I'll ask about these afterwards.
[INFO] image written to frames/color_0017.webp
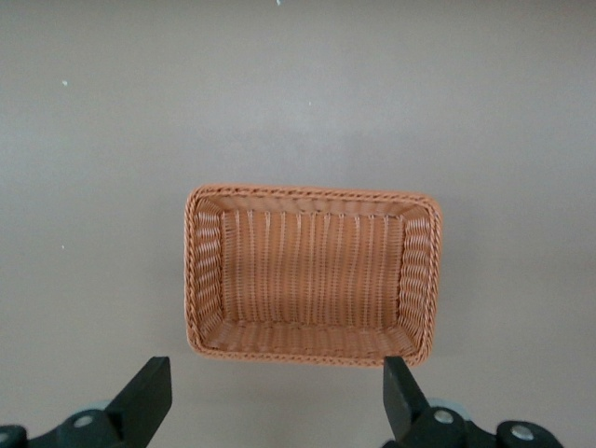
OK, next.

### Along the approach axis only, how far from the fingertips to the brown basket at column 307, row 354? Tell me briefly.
32.6 centimeters forward.

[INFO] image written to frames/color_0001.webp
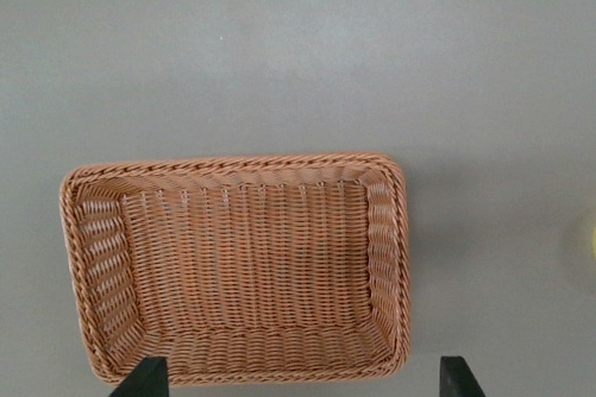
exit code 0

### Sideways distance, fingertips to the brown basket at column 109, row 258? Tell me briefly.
From here, 23.3 centimeters to the left.

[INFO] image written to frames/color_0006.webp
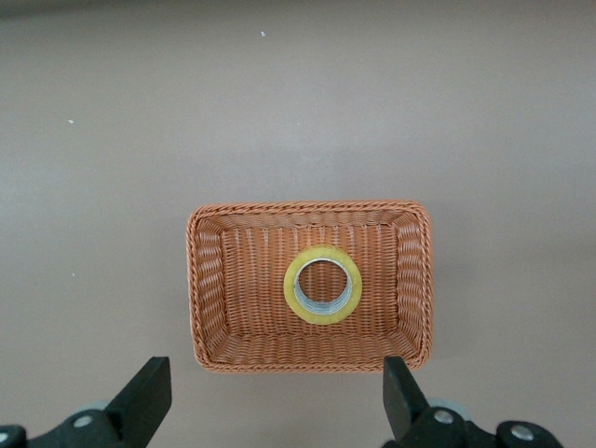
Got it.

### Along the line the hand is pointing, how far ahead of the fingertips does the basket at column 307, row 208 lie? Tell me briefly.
34.3 centimeters in the pointing direction.

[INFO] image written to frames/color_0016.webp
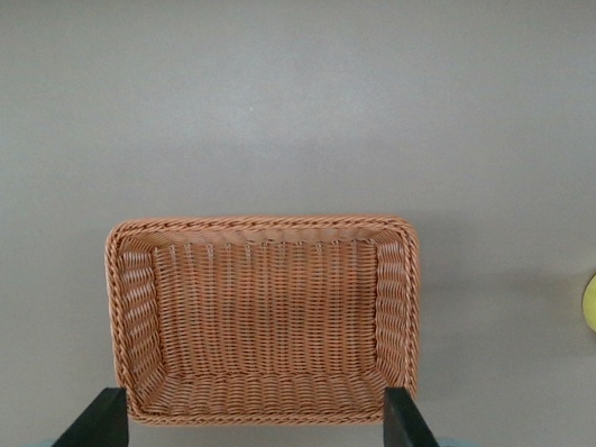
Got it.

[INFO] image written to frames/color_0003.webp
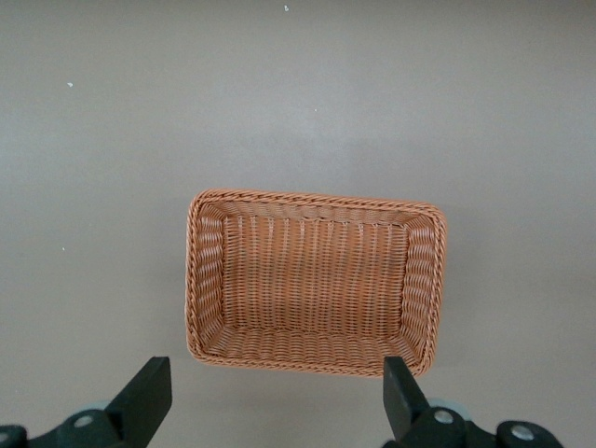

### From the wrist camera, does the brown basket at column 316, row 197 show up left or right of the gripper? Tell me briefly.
Right.

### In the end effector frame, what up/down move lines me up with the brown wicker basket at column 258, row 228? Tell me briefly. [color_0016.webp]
Estimate: 4.0 centimeters up.

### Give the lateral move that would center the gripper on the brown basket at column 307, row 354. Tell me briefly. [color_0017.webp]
1.9 centimeters to the right or so.

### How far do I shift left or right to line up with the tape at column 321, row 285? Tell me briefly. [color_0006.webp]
Probably 4.2 centimeters to the right.

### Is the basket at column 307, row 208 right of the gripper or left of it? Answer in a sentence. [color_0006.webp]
For the basket at column 307, row 208, it's right.

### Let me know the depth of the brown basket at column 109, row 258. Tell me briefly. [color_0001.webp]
49.7 centimeters from the camera.

